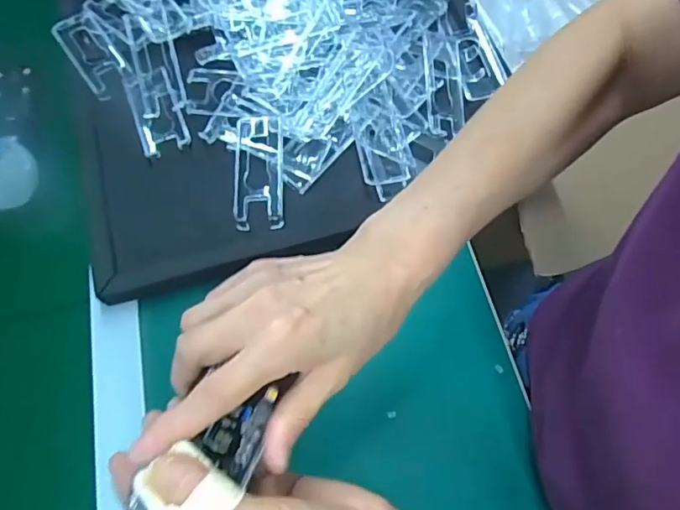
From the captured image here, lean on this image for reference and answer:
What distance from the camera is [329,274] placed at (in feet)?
0.855

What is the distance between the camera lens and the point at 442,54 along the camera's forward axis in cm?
53.1

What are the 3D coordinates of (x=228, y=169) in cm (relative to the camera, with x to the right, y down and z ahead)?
(-10.3, -8.0, 48.4)

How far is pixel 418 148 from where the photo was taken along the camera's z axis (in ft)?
1.613

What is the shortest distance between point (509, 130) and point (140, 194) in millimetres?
325

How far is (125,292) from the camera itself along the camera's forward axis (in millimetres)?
436

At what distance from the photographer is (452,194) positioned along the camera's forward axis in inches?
10.82

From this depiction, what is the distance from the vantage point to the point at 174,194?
18.45 inches

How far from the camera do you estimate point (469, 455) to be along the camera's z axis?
40.3cm

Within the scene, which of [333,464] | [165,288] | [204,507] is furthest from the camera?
[165,288]

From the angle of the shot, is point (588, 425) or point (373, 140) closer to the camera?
point (588, 425)

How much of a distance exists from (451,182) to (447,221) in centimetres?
2.3

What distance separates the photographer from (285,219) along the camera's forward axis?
0.468 m

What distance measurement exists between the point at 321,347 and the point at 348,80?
0.323 m

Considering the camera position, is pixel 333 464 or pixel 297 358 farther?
pixel 333 464

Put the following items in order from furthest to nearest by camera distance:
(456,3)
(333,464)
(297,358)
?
(456,3) > (333,464) > (297,358)

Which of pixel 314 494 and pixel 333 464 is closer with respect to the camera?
pixel 314 494

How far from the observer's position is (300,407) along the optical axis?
9.76 inches

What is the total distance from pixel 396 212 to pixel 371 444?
0.206 meters

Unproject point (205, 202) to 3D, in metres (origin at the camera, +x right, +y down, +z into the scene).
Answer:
(-0.121, -0.047, 0.468)

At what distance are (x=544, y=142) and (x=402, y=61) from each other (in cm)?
29.6

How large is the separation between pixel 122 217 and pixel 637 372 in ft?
1.308

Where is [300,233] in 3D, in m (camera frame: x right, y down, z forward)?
(-0.035, -0.019, 0.460)
